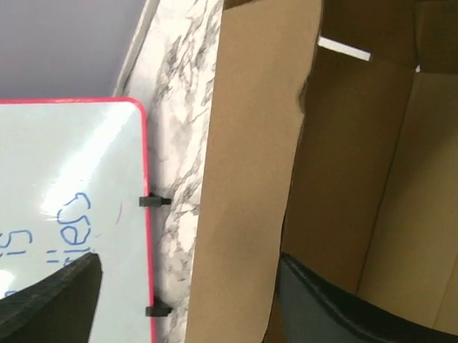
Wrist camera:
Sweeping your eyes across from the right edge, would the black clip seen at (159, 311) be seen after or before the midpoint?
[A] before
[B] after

B

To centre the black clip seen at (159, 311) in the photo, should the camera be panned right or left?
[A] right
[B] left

B

